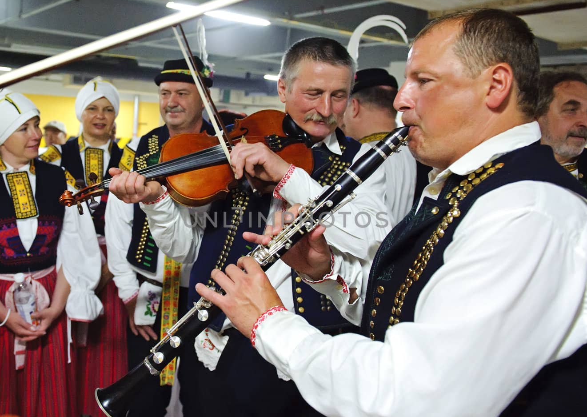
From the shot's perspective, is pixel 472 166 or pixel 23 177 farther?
pixel 23 177

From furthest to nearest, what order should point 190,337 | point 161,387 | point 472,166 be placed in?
point 161,387, point 190,337, point 472,166

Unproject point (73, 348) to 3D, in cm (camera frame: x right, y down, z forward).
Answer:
(-106, 68, 291)

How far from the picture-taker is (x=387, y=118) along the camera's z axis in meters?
3.11

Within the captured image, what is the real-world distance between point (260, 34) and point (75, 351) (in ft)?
28.5

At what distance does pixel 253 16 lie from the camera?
762 centimetres

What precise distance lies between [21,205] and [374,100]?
5.78 feet

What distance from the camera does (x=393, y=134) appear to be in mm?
1426

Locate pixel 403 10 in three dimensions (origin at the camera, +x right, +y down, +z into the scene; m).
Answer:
(1.43, -2.59, 8.03)

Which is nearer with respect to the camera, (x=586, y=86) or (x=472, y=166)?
(x=472, y=166)

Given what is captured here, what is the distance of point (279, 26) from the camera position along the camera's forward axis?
418 inches

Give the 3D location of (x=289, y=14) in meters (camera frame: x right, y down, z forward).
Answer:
(-0.05, -2.53, 8.02)

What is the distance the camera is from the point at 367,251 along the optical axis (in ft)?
5.88

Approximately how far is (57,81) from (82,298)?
15.8m

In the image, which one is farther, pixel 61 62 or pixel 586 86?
pixel 586 86

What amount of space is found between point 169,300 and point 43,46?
10.2m

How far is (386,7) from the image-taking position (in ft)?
26.5

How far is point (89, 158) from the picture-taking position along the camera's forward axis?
3.77 meters

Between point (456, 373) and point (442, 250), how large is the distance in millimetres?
281

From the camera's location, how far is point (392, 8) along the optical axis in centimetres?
804

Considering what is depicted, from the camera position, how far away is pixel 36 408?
266 cm

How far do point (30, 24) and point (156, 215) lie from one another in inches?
333

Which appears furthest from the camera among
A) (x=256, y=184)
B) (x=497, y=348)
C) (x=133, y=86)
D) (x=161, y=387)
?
(x=133, y=86)
